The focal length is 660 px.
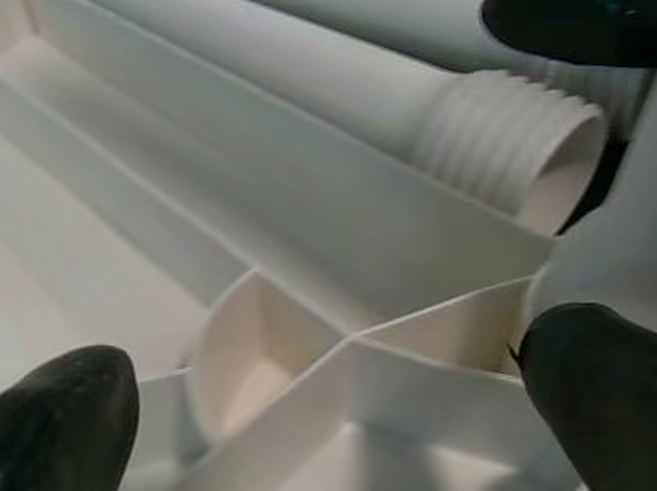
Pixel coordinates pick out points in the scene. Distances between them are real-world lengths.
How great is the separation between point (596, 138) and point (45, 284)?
16.8 cm

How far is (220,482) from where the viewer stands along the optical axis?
0.439ft

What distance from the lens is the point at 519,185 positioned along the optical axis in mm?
175

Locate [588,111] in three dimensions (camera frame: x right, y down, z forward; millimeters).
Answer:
(72, -37, 188)

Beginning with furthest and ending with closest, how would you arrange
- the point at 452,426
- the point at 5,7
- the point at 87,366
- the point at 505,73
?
the point at 5,7, the point at 505,73, the point at 452,426, the point at 87,366

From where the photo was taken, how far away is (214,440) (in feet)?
0.470

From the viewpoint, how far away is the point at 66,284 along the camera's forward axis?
0.634 ft

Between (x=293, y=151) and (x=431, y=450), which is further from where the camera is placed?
(x=293, y=151)

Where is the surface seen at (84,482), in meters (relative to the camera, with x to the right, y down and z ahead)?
(-0.029, 0.028, 0.074)

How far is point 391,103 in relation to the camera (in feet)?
0.654

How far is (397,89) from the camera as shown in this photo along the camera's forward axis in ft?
0.659

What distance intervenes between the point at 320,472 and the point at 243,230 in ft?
0.288

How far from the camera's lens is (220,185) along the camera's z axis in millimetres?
222

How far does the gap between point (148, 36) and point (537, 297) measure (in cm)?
17.1

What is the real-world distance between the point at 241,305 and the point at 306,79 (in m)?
0.091

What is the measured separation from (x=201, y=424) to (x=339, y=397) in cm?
3.2

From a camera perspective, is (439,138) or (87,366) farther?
(439,138)

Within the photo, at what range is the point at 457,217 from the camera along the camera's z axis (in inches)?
6.87

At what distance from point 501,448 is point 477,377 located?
0.057 ft

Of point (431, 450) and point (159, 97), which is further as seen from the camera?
point (159, 97)

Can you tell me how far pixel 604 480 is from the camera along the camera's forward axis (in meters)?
0.082

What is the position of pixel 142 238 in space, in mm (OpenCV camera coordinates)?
(-58, -2, 199)

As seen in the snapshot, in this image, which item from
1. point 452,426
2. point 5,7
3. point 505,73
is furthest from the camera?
point 5,7
